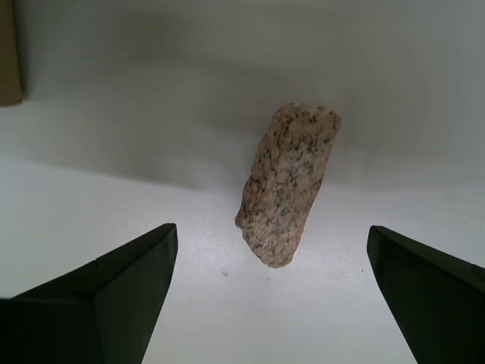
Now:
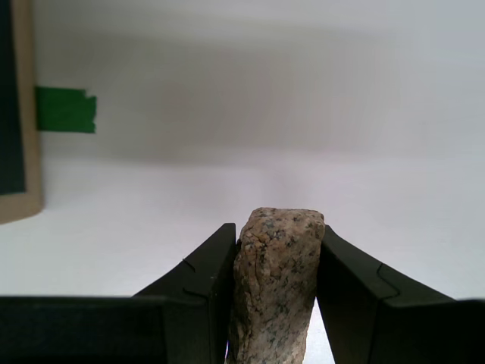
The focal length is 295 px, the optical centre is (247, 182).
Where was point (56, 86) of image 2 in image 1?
out of view
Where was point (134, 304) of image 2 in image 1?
on the gripper
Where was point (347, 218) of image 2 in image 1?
[455, 167]
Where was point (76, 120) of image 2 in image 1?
out of view
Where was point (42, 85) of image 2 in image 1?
out of view
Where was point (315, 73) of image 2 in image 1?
out of view
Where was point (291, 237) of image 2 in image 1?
moved
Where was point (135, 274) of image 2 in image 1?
[148, 205]
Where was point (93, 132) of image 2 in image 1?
out of view
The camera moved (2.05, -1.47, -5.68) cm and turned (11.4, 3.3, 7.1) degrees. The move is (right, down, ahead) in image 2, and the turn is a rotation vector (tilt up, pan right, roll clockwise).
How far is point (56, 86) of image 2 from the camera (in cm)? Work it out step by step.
Match in image 1: out of view, so can't triangulate
Depth ≈ 17.3 cm
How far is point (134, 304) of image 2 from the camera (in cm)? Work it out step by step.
Match in image 1: it moves with the camera, so can't triangulate
Depth ≈ 3.5 cm
